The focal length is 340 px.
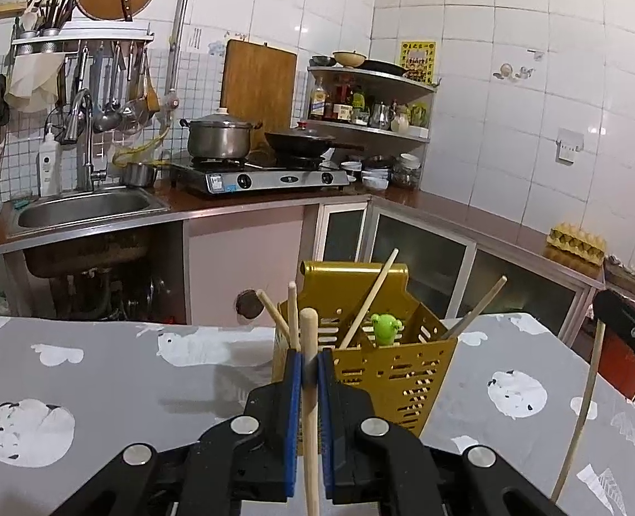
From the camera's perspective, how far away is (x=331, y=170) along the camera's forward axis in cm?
156.3

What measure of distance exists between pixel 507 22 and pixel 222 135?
1659mm

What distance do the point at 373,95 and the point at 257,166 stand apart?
1003mm

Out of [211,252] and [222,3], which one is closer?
[211,252]

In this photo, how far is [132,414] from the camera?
0.941 feet

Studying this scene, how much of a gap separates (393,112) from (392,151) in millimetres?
306

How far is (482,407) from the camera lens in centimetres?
36.5

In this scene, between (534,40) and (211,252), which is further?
(534,40)

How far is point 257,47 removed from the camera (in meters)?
1.48

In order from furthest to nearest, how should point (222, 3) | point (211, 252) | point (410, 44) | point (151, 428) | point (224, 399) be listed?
1. point (410, 44)
2. point (222, 3)
3. point (211, 252)
4. point (224, 399)
5. point (151, 428)

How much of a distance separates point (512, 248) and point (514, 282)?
0.15 m

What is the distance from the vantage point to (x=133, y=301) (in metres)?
1.31

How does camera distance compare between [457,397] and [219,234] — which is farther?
[219,234]

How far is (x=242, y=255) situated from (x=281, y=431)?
120.5 centimetres

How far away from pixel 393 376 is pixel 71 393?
1.108 feet

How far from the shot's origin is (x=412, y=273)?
5.048 ft

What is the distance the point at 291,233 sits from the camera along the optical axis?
4.590 feet

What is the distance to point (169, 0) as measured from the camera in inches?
42.84

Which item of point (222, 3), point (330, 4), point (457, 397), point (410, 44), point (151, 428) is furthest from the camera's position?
point (410, 44)

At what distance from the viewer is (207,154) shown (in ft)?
3.87

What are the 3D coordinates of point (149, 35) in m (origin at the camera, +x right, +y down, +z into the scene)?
(-0.663, -0.910, 1.054)

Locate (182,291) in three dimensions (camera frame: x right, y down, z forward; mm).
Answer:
(-451, 108, 1090)

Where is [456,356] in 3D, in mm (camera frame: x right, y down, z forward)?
(204, 141, 460)
